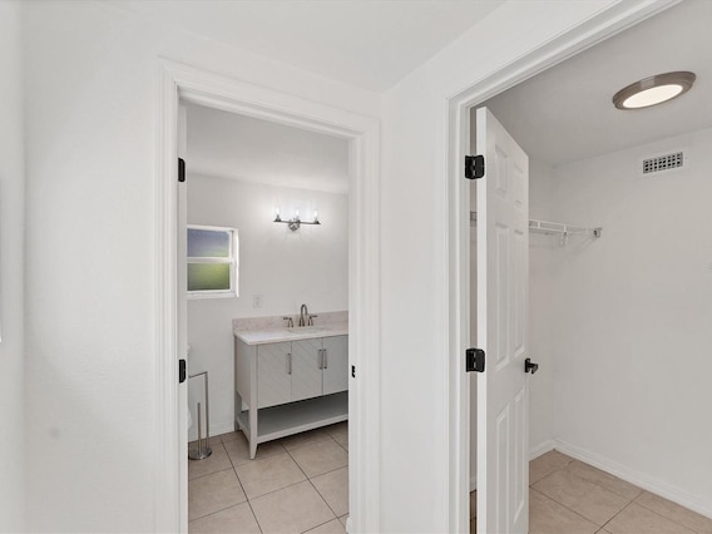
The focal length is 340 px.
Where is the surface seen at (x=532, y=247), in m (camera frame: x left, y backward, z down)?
(-1.34, -2.57, -0.15)

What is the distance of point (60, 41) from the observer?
1007 millimetres

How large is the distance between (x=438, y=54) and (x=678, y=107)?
1416mm

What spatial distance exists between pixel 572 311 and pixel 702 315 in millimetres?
722

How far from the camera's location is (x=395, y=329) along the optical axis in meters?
1.58

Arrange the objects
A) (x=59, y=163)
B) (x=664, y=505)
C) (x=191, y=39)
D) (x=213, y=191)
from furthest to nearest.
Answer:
(x=213, y=191)
(x=664, y=505)
(x=191, y=39)
(x=59, y=163)

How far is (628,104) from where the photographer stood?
167 cm

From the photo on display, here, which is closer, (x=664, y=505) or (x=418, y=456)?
(x=418, y=456)

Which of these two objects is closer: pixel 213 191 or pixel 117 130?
pixel 117 130

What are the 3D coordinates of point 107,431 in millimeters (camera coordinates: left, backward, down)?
(788, -1051, 522)

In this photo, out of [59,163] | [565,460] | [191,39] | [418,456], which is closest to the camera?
[59,163]

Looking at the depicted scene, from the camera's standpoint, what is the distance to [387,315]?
5.34 feet

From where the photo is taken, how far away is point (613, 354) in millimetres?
2422

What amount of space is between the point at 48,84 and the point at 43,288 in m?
0.61

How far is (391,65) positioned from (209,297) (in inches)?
97.3

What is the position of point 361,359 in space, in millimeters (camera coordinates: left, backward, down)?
(-27, -1674, 461)

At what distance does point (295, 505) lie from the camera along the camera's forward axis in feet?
6.88

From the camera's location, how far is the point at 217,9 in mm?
1109

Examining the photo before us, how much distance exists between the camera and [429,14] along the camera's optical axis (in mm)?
1148

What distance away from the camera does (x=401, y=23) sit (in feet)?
3.91

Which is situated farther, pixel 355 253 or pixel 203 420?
pixel 203 420

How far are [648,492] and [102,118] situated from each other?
11.6ft

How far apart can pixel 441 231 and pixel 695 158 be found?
1.94m
